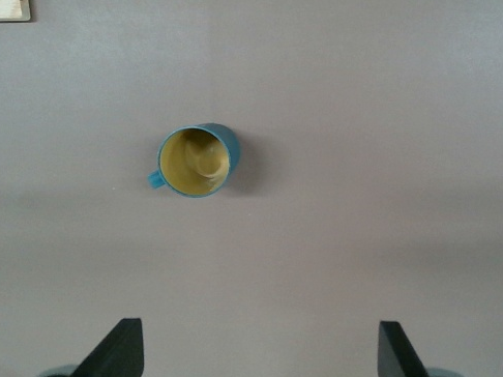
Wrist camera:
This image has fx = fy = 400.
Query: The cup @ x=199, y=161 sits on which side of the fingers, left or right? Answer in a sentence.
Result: Relative to the gripper, the cup @ x=199, y=161 is on the left.
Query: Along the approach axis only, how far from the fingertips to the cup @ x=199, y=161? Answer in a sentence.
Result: Counting only the direction the gripper points, the cup @ x=199, y=161 is ahead of the jaw tips by 38.8 cm.
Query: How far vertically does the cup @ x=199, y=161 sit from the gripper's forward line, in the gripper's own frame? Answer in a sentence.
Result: In the end effector's frame, the cup @ x=199, y=161's up/down displacement from the approach line is 4.6 cm up.
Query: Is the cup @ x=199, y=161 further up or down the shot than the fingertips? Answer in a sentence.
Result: In the shot, the cup @ x=199, y=161 appears further up.
